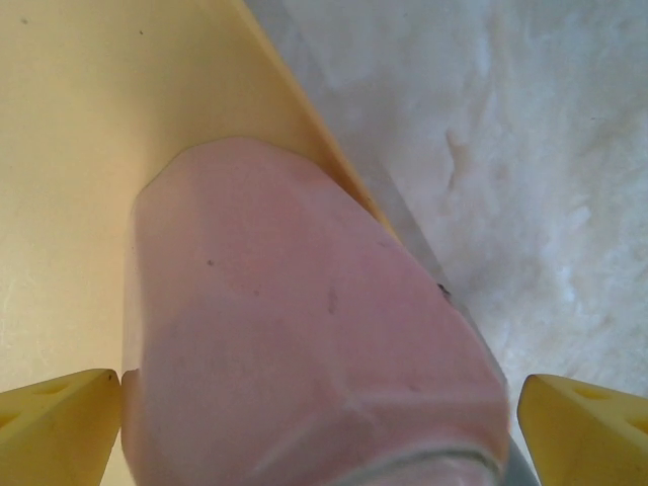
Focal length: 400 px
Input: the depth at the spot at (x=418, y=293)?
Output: The spot at (x=418, y=293) sits about 2.8 in away.
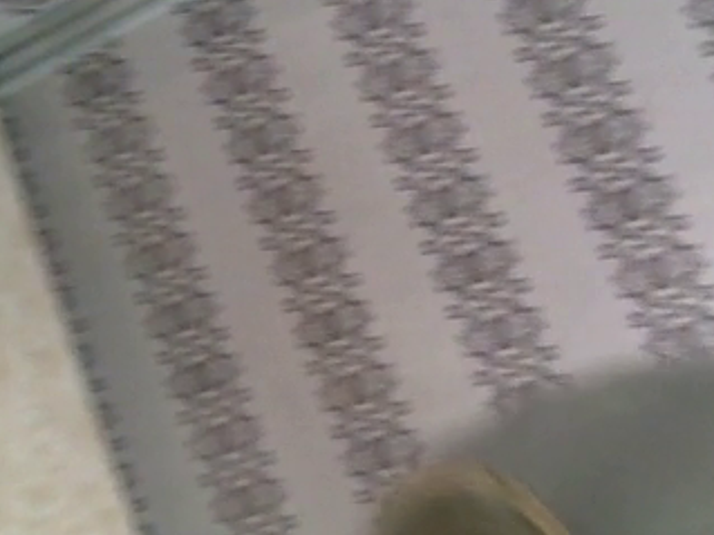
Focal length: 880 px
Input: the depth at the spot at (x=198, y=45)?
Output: The spot at (x=198, y=45) sits about 32.2 in away.
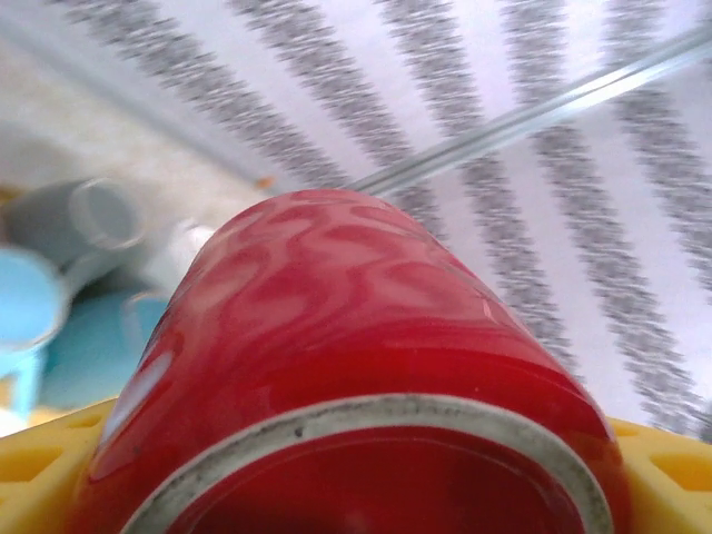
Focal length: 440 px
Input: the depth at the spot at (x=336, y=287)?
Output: The spot at (x=336, y=287) sits about 2.7 in away.
